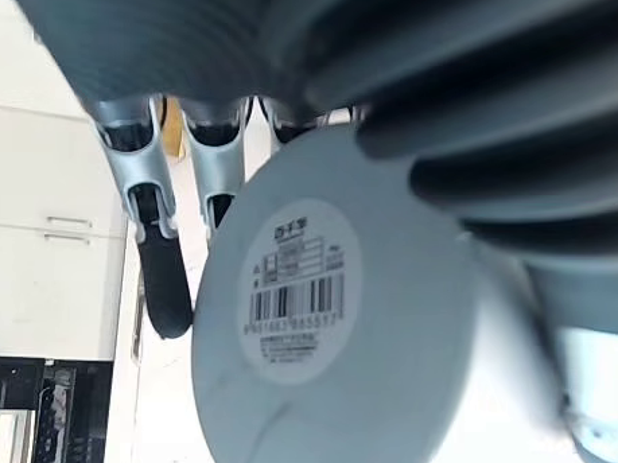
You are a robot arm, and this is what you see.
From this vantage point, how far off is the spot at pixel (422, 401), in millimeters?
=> 65 mm, roughly.
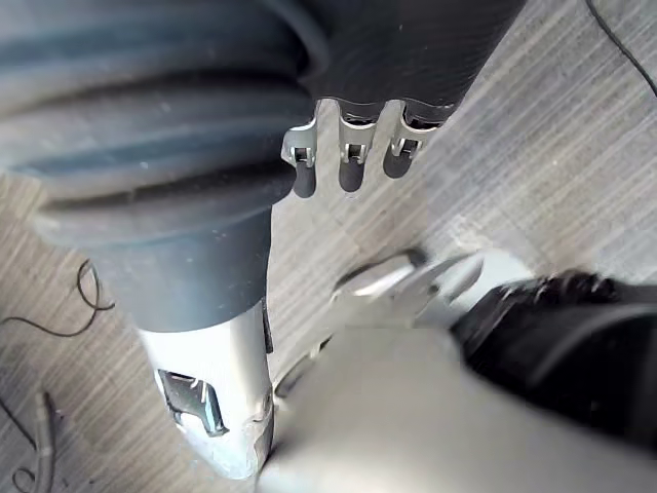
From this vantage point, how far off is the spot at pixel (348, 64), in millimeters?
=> 67 mm, roughly.
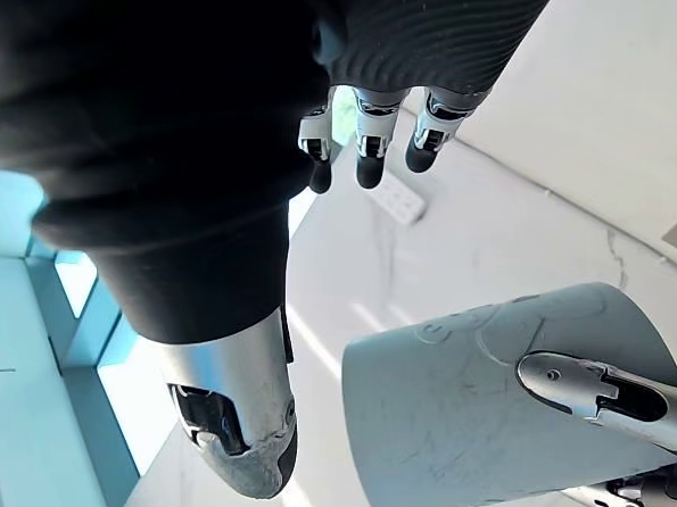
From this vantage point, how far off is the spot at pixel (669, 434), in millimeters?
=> 115 mm, roughly.
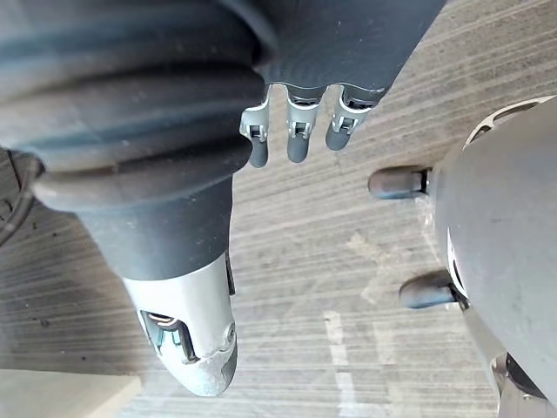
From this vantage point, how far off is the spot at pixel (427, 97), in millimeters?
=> 518 mm, roughly.
